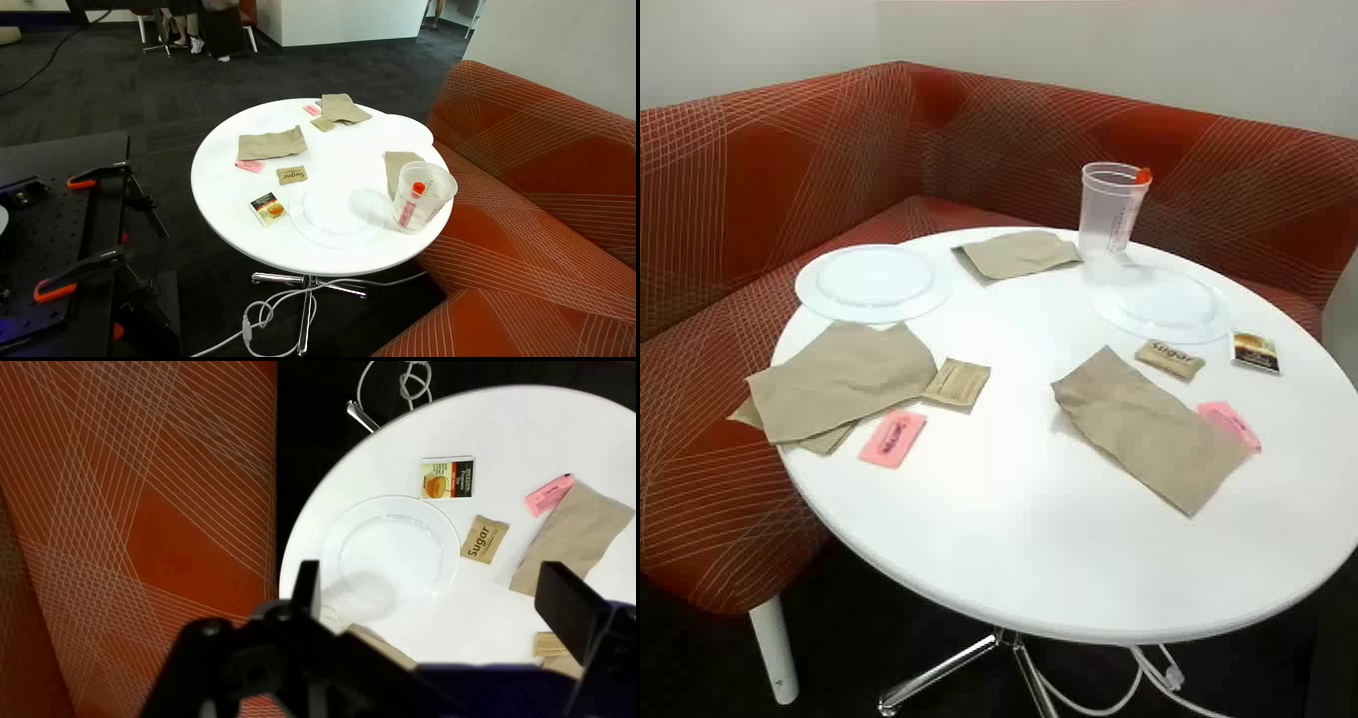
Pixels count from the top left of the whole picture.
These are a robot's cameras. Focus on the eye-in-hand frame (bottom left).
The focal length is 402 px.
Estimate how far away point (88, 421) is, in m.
0.707
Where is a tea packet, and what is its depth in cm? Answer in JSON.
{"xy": [447, 478], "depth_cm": 49.6}
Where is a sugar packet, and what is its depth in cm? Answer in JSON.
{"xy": [484, 540], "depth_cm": 53.7}
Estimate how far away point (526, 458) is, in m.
0.487
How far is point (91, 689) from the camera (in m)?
0.991
